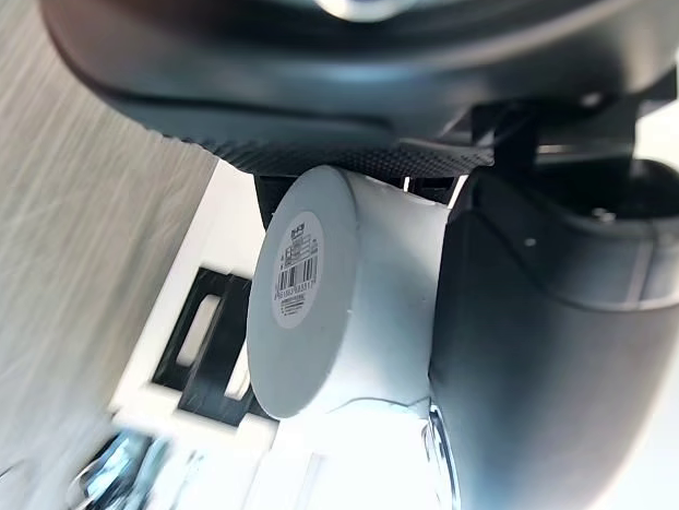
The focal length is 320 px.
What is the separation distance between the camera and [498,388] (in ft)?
0.17

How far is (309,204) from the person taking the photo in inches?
3.53

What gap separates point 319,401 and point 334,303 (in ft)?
0.07

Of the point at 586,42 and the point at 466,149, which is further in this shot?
the point at 466,149

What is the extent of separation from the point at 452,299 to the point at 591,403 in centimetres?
2.5

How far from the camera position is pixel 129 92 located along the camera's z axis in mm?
52

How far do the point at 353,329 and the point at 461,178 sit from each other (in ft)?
0.21

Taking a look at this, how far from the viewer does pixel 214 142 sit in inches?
2.51

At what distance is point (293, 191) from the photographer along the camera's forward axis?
0.10 meters

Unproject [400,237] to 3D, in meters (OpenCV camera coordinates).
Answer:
(0.014, -0.004, 0.072)

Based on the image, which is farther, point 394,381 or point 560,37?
point 394,381

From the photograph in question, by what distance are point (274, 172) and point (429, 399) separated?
2.86 inches

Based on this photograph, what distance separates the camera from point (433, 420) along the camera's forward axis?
68 millimetres

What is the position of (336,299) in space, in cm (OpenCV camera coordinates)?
(0.0, 0.9, 6.8)

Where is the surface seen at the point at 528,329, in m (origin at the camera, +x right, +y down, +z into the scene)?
(0.028, 0.011, 0.046)

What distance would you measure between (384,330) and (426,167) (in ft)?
0.14

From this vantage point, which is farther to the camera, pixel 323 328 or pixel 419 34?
pixel 323 328

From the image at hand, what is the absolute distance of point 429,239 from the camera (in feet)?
0.25

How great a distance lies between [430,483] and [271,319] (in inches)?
2.36

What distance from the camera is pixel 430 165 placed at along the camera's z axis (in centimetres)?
8.0

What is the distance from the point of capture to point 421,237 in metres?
0.07
